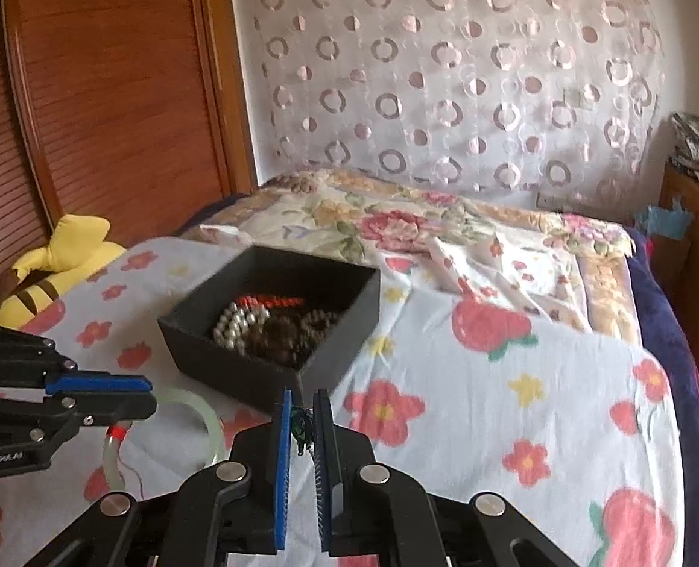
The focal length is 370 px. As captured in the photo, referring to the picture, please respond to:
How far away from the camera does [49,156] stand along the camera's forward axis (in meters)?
0.638

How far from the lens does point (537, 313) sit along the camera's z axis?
2.321 ft

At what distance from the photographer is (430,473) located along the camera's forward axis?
19.9cm

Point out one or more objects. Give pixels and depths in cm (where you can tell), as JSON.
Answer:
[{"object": "green-stone chain necklace", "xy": [300, 428]}, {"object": "floral quilt", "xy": [423, 220], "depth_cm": 114.1}, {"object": "yellow plush toy", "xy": [63, 268], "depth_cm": 58.9}, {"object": "wooden wardrobe", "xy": [2, 83]}, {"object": "bangle", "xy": [208, 420]}]

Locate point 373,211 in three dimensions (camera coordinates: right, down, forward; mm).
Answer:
(80, -234, 1188)

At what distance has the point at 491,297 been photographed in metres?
0.779

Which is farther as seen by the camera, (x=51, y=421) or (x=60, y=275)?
(x=60, y=275)

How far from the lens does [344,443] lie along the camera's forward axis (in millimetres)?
89

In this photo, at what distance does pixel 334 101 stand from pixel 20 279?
1821mm

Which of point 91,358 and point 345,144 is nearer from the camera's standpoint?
point 91,358

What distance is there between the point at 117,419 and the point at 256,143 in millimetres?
2335

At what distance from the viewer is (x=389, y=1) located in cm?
149.6

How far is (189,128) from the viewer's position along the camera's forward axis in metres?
1.090

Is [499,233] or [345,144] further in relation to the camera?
[345,144]

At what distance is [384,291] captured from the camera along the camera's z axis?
358mm

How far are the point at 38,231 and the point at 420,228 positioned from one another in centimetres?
106.0

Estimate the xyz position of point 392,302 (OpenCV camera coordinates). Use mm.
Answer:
(40, 17, 344)

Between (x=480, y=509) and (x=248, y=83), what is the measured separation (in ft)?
7.904
